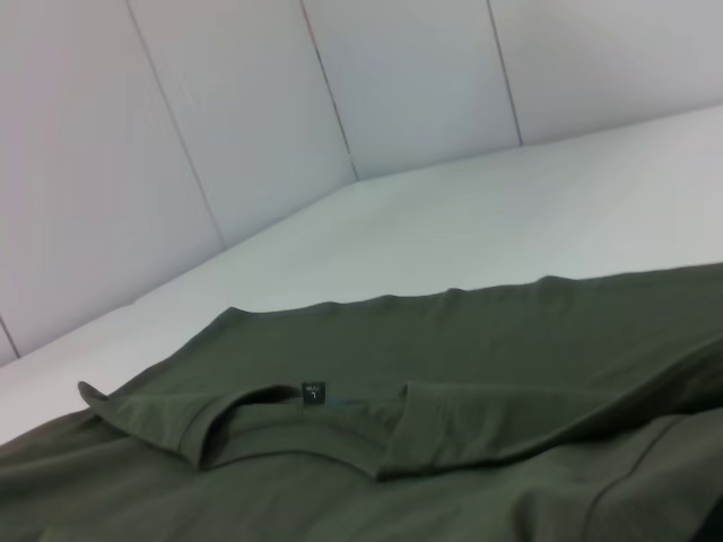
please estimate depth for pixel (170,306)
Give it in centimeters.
90.8
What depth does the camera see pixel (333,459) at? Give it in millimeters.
400
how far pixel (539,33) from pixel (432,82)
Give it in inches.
8.6
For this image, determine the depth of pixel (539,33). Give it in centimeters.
109.3
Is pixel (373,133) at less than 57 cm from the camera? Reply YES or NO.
NO
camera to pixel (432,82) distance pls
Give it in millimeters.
1244
